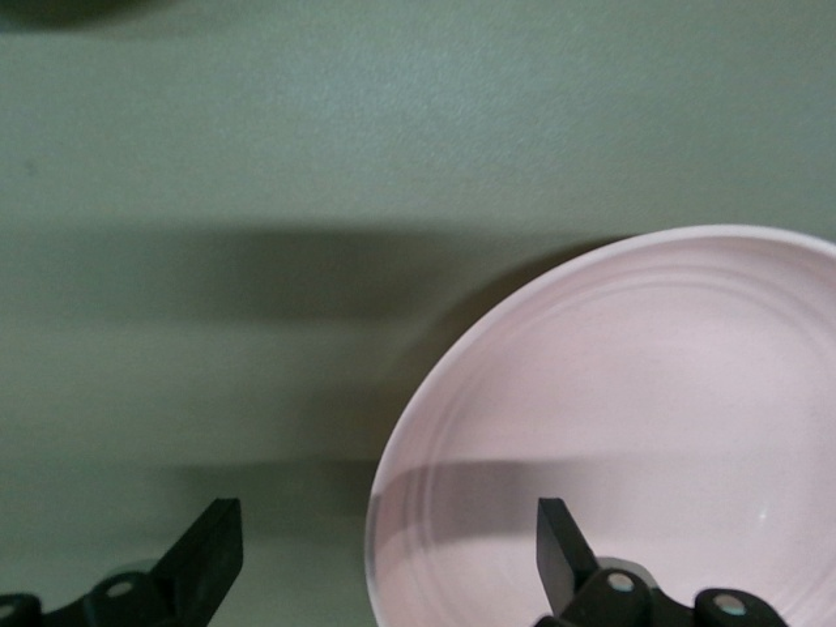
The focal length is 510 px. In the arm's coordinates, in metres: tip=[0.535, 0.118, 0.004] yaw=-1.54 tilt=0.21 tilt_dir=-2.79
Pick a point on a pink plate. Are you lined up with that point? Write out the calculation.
Pink plate: at (648, 385)
Where the gripper would land: (390, 510)
Error right in the image ≈ 0.089 m
Error up in the image ≈ 0.035 m
Image right, in the arm's axes = (cos(yaw), sin(yaw)) = (cos(-1.54), sin(-1.54)) = (0.031, -1.000)
Image up, in the arm's axes = (-sin(yaw), cos(yaw)) = (1.000, 0.031)
Move = error right × image right + error up × image up = 0.089 × (0.031, -1.000) + 0.035 × (1.000, 0.031) = (0.038, -0.088) m
New position = tip + move = (0.535, 0.118) + (0.038, -0.088) = (0.573, 0.030) m
Distance to move = √(0.038² + (-0.088)²) = 0.096 m
Lined up (within 0.02 m)? 0.096 ≥ 0.02, so no
